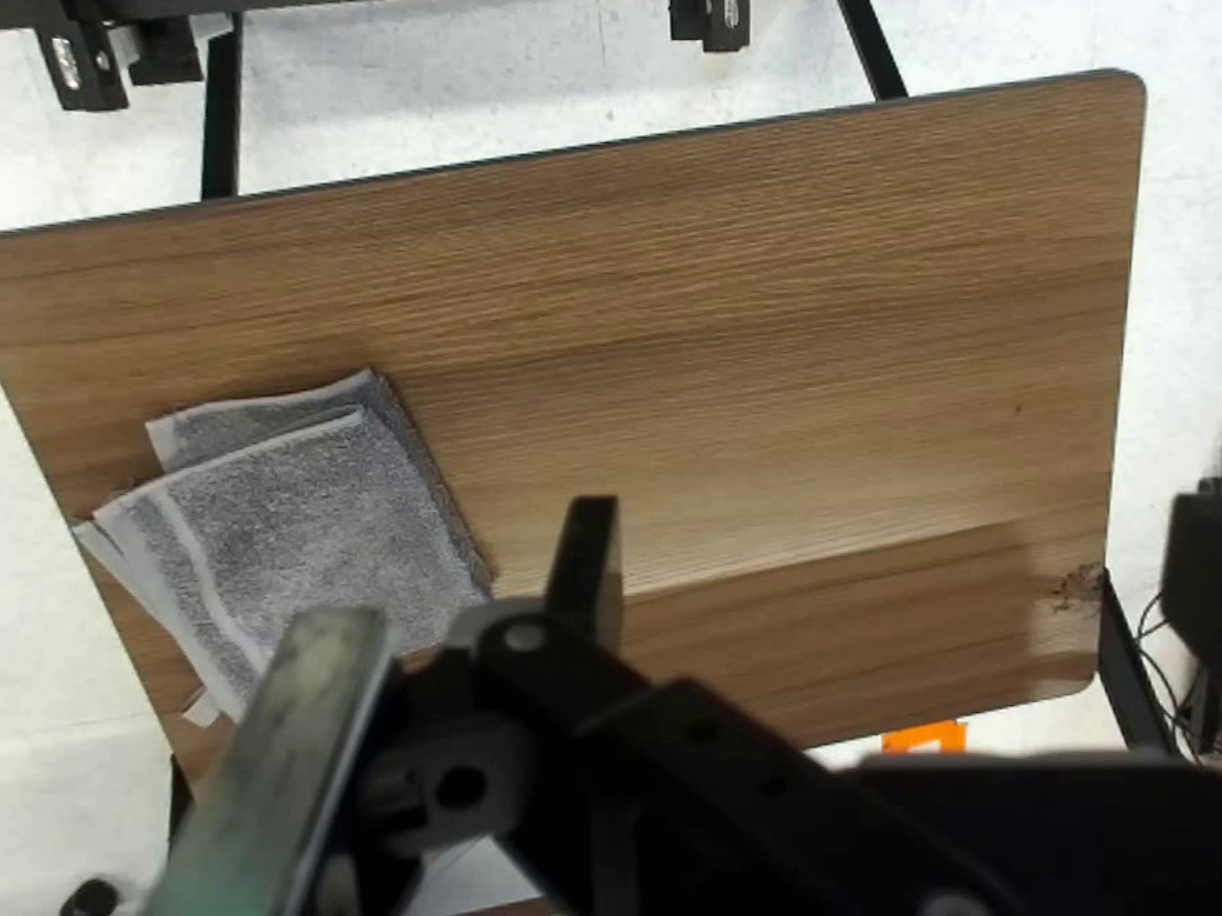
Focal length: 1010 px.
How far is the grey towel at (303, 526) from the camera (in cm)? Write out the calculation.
Real size ≈ 17.2 cm
Edges: (144, 606), (432, 462)
Apparent size = √((432 − 144)² + (606 − 462)²) = 322 px
Distance from the camera = focal length × real size / apparent size = 1010 × 17.2 / 322 = 54.0 cm
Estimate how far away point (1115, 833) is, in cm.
8.7
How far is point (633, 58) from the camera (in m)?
1.089
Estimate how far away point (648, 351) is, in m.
0.561
